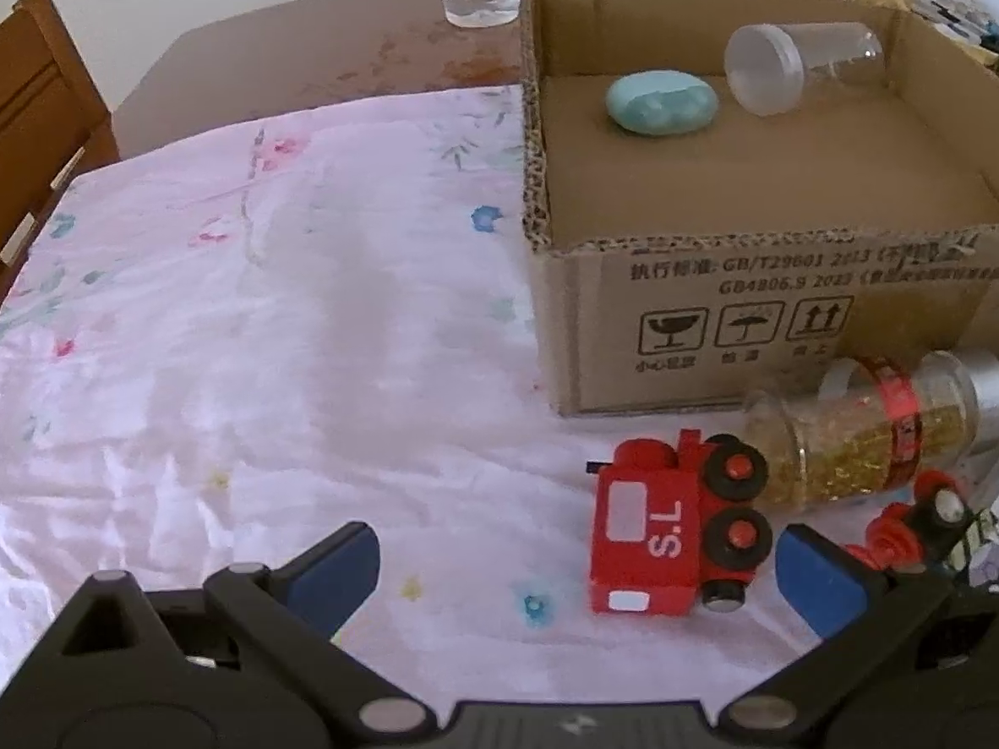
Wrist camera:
<question>Teleop here, how wide is the red toy train so I can set the jaws, in centimetres? Roughly is fine. Say it as you would aloud.</question>
<answer>five centimetres</answer>
<question>Between the red toy train at 680,535 and the cardboard box at 911,215, how far is it, in centimetres? Roughly is fine. Say it as you would aloud.</question>
<answer>twenty-one centimetres</answer>
